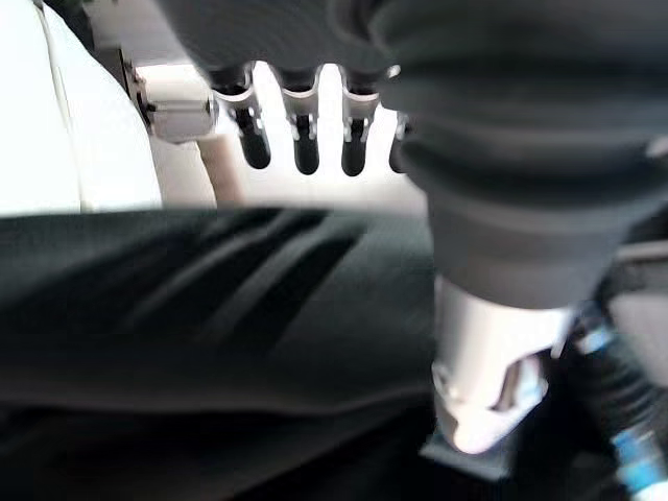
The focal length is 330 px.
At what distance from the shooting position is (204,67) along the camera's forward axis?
0.09 meters

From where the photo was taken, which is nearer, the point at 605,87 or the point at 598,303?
the point at 605,87

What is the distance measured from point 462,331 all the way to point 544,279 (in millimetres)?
24

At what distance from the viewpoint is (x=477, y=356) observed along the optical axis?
81mm

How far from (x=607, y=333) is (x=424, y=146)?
0.279 ft

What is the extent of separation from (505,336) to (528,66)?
5.5cm

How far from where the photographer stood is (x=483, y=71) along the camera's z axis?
0.04 metres

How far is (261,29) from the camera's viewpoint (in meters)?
0.07

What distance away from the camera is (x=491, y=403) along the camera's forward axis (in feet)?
0.28

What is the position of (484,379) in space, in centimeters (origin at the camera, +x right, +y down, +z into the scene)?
(3.7, 2.9, 8.3)

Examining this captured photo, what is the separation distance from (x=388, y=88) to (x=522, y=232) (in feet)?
0.12

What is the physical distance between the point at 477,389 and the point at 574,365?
0.04 meters

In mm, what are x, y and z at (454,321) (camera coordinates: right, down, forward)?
(28, 13, 79)

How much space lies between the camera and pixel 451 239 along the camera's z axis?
0.07 m

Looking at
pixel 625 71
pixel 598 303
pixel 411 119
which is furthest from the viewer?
pixel 598 303

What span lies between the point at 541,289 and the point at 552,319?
0.033 ft

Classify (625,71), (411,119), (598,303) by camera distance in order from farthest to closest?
(598,303) → (411,119) → (625,71)

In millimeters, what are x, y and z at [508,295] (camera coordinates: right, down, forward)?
(34, 6, 67)

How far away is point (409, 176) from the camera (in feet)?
0.22

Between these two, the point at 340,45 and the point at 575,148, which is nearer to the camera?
the point at 575,148

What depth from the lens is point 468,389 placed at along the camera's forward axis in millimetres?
87

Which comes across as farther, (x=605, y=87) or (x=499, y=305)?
(x=499, y=305)

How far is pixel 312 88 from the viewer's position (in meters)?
0.14
